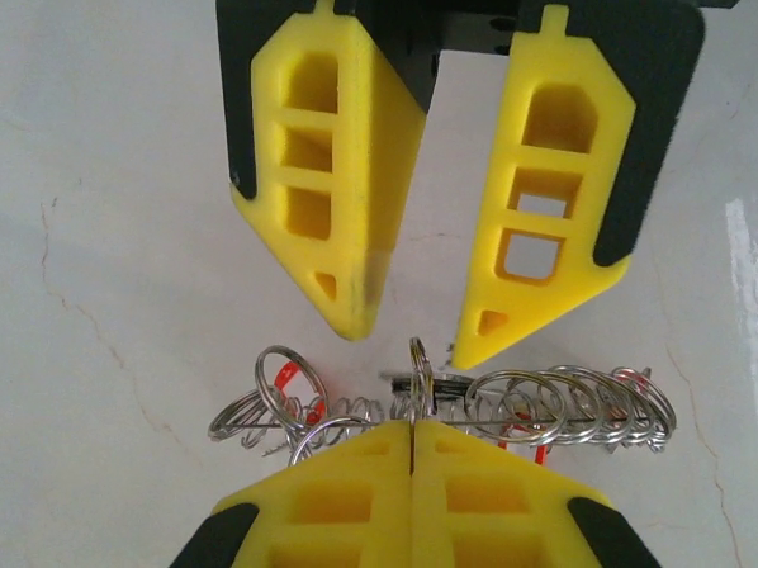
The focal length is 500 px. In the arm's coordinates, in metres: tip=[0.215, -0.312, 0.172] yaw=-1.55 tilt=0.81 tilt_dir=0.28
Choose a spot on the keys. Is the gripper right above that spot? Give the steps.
Keys: pixel (306, 410)
Spot straight below the gripper: (501, 437)
Error right in the image ≈ -0.099 m
Error up in the image ≈ 0.014 m
Image right, in the arm's axes = (cos(yaw), sin(yaw)) = (cos(-1.55), sin(-1.55)) = (0.021, -1.000)
Image up, in the arm's axes = (-sin(yaw), cos(yaw)) = (1.000, 0.021)
Move = error right × image right + error up × image up = -0.099 × (0.021, -1.000) + 0.014 × (1.000, 0.021) = (0.012, 0.099) m
Target = tip + move = (0.215, -0.312) + (0.012, 0.099) = (0.227, -0.213) m
Length of the move = √(0.012² + 0.099²) = 0.100 m
Lined up (within 0.02 m)? 0.100 ≥ 0.02, so no
